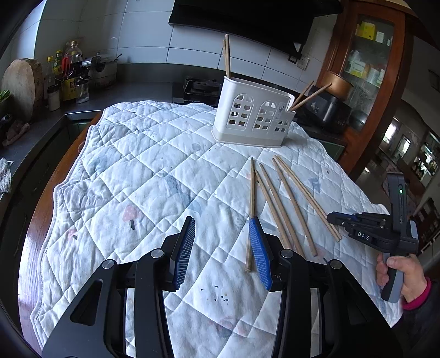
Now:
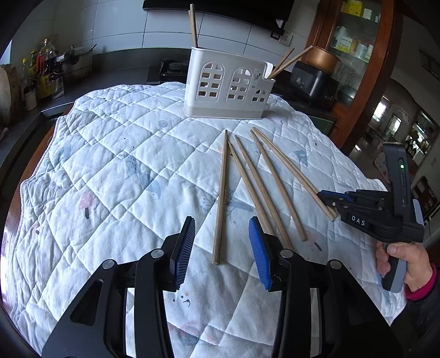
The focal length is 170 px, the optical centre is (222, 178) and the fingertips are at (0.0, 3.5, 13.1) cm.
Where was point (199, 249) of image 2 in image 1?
[235, 260]
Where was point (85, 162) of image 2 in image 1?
[125, 177]
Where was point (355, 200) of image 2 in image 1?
[361, 220]
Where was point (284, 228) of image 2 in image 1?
[300, 245]
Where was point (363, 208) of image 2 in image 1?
[367, 226]
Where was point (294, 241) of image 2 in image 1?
[307, 256]
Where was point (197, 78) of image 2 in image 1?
[228, 108]
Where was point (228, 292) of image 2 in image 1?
[257, 293]
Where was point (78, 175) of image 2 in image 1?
[119, 188]
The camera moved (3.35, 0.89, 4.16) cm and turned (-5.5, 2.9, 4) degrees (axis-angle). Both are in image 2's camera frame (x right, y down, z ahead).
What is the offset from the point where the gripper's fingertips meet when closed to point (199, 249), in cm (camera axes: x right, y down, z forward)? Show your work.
Same point in image 1: (235, 260)
Lens distortion: too large to triangulate
Depth by eye ≈ 15.1 cm
Right of the camera ≈ -2.2 cm
Down from the camera ≈ 6.8 cm
From the fingertips = (right, down, depth) - fingertips = (-2.2, 6.8, 15.1) - (0.0, 3.5, 13.1) = (-2.2, 3.3, 2.0) cm
Between the fingers? no
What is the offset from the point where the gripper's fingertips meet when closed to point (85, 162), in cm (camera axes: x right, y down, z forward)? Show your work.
Same point in image 1: (125, 177)
Lens distortion: too large to triangulate
Depth by eye ≈ 18.8 cm
Right of the camera ≈ -19.9 cm
Down from the camera ≈ -2.2 cm
From the fingertips = (right, down, depth) - fingertips = (-19.9, -2.2, 18.8) - (0.0, 3.5, 13.1) = (-19.9, -5.7, 5.7) cm
Between the fingers? no
